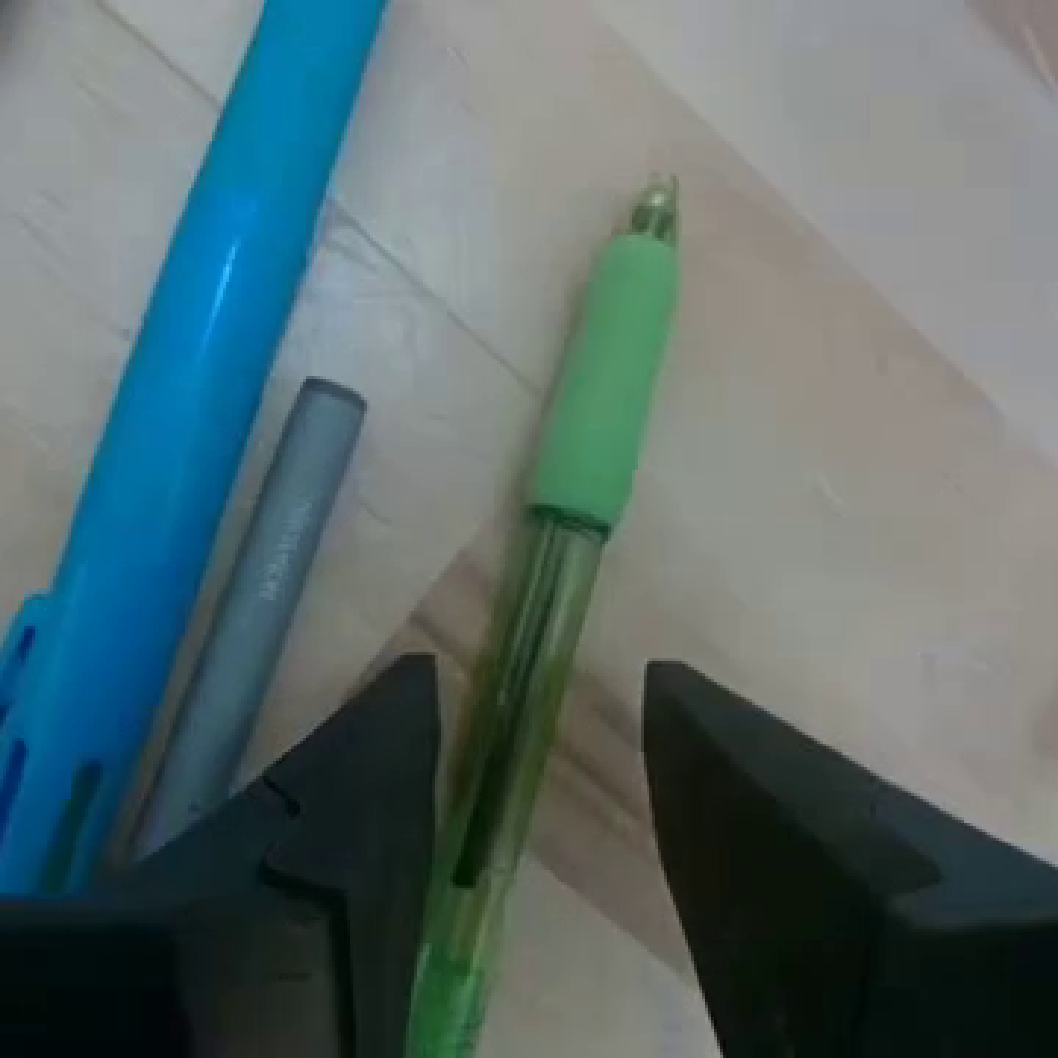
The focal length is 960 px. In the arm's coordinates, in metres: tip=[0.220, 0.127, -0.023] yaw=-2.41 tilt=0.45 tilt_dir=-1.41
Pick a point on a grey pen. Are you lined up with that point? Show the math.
Grey pen: pixel (245, 603)
Spot straight below the gripper: (545, 699)
Offset right in the picture ≈ -0.034 m
Offset up in the picture ≈ 0.012 m
Picture right, in the arm's axes = (cos(yaw), sin(yaw)) = (cos(-2.41), sin(-2.41)) = (-0.744, -0.668)
Picture up, in the arm's axes = (-sin(yaw), cos(yaw)) = (0.668, -0.744)
Move = offset right × picture right + offset up × picture up = -0.034 × (-0.744, -0.668) + 0.012 × (0.668, -0.744) = (0.033, 0.014) m
Goal = tip + move = (0.220, 0.127) + (0.033, 0.014) = (0.253, 0.141) m
Length of the move = √(0.033² + 0.014²) = 0.036 m
Lined up (within 0.02 m)? 0.036 ≥ 0.02, so no
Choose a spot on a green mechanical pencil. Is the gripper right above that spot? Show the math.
Green mechanical pencil: pixel (568, 486)
Spot straight below the gripper: (545, 699)
Offset right in the picture ≈ -0.001 m
Offset up in the picture ≈ 0.023 m
Picture right, in the arm's axes = (cos(yaw), sin(yaw)) = (cos(-2.41), sin(-2.41)) = (-0.744, -0.668)
Picture up, in the arm's axes = (-sin(yaw), cos(yaw)) = (0.668, -0.744)
Move = offset right × picture right + offset up × picture up = -0.001 × (-0.744, -0.668) + 0.023 × (0.668, -0.744) = (0.016, -0.016) m
Goal = tip + move = (0.220, 0.127) + (0.016, -0.016) = (0.236, 0.111) m
Length of the move = √(0.016² + (-0.016)²) = 0.023 m
Lined up (within 0.02 m)? 0.023 ≥ 0.02, so no
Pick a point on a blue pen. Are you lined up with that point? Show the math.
Blue pen: pixel (177, 442)
Spot straight below the gripper: (545, 699)
Offset right in the picture ≈ -0.040 m
Offset up in the picture ≈ 0.026 m
Picture right, in the arm's axes = (cos(yaw), sin(yaw)) = (cos(-2.41), sin(-2.41)) = (-0.744, -0.668)
Picture up, in the arm's axes = (-sin(yaw), cos(yaw)) = (0.668, -0.744)
Move = offset right × picture right + offset up × picture up = -0.040 × (-0.744, -0.668) + 0.026 × (0.668, -0.744) = (0.047, 0.007) m
Goal = tip + move = (0.220, 0.127) + (0.047, 0.007) = (0.267, 0.134) m
Length of the move = √(0.047² + 0.007²) = 0.048 m
Lined up (within 0.02 m)? 0.048 ≥ 0.02, so no
